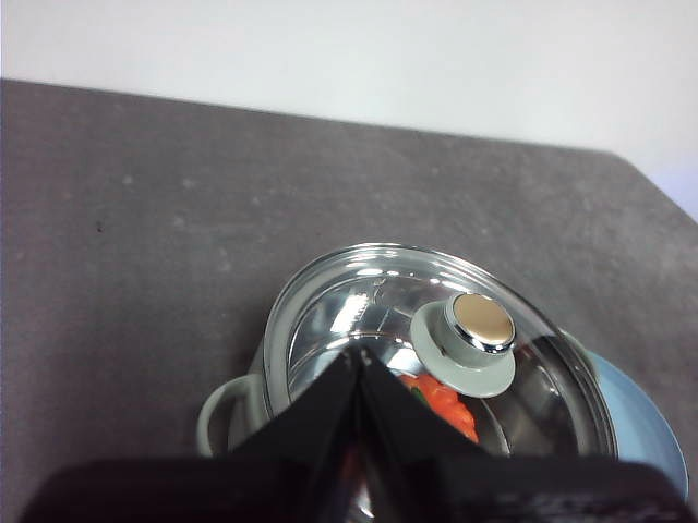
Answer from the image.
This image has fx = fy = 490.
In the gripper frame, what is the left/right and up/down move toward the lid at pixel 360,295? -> right: 0.3 cm; down: 8.8 cm
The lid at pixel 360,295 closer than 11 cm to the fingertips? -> no
